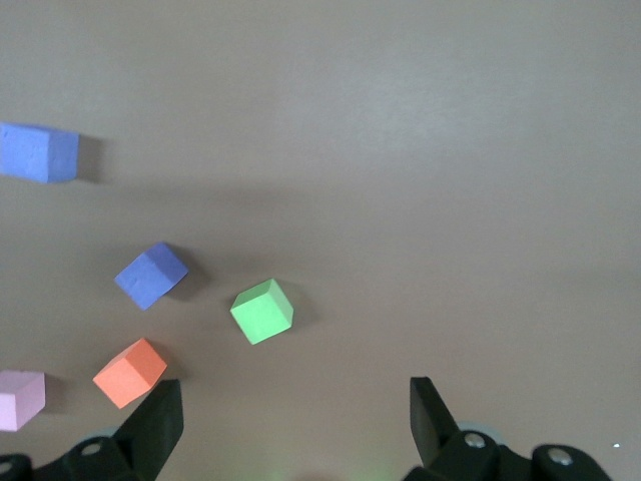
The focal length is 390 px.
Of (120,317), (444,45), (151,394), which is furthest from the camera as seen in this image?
(120,317)

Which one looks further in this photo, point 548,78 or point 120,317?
point 120,317

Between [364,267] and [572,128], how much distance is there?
13.27 inches

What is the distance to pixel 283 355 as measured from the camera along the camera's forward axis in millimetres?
600

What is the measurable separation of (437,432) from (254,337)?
17.17 inches

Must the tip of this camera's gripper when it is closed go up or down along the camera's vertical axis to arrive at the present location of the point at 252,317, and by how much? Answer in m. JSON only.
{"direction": "down", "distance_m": 0.041}

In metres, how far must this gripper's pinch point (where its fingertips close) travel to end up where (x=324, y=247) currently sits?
0.397

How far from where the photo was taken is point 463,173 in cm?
53.1

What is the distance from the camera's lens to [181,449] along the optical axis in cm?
64.5

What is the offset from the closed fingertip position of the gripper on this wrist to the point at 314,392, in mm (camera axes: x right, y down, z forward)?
(-2, 180, 453)

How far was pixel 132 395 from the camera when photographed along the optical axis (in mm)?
541

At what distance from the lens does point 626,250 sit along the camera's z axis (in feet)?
1.825

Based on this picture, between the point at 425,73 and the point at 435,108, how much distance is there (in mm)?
46

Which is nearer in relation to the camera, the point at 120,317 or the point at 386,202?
the point at 386,202

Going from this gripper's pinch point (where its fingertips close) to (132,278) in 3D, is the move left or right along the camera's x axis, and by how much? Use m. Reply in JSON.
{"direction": "left", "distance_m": 0.239}

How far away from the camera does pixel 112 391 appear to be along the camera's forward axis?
0.540 m

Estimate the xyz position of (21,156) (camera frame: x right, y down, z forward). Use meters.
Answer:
(-0.367, -0.104, 0.467)

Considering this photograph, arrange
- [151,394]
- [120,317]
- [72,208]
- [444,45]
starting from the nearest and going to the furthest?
[151,394]
[444,45]
[72,208]
[120,317]

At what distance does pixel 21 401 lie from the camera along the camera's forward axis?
0.558 metres

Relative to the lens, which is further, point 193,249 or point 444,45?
point 193,249

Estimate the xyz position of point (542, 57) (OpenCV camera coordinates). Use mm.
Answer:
(282, -238, 494)

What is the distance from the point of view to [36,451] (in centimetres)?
64.7

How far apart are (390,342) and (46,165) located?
1.708ft

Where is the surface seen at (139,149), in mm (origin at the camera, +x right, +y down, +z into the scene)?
(-249, -126, 524)

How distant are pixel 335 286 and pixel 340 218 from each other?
100 mm

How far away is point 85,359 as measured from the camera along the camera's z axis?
0.602 metres

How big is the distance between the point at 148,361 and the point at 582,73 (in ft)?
2.350
